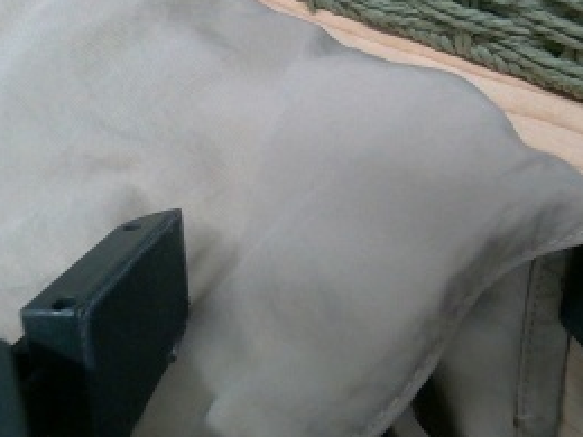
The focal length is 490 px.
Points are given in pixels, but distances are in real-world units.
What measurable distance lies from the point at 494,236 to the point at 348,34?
0.096 m

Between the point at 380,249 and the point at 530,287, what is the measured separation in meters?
0.029

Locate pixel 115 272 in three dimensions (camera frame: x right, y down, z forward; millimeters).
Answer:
(-24, 7, 70)

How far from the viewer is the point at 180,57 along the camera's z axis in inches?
4.72

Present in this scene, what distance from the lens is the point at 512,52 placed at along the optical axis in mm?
122

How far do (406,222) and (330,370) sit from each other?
0.026m

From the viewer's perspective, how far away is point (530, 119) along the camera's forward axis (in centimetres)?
12.1

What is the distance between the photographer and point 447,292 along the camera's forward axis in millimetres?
70

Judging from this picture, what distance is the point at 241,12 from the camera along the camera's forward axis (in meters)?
0.129

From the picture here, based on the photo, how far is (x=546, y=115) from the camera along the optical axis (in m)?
0.121

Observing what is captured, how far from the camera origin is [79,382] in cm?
6.3

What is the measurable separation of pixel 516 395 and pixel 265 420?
4.0cm

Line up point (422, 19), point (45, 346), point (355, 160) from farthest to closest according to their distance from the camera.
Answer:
1. point (422, 19)
2. point (355, 160)
3. point (45, 346)

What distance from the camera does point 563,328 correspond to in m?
0.082

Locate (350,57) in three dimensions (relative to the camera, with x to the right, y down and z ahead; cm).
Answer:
(1.3, -3.6, 10.7)

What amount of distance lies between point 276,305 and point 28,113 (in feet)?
0.265

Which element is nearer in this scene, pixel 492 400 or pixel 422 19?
pixel 492 400

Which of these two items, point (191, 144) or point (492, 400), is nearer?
point (492, 400)

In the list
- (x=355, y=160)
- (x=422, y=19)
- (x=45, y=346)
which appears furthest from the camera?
(x=422, y=19)

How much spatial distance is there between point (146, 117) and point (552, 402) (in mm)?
98

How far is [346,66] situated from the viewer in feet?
0.340

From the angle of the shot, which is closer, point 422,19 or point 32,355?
point 32,355

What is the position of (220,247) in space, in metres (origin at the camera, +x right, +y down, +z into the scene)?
(-0.013, 0.006, 0.094)
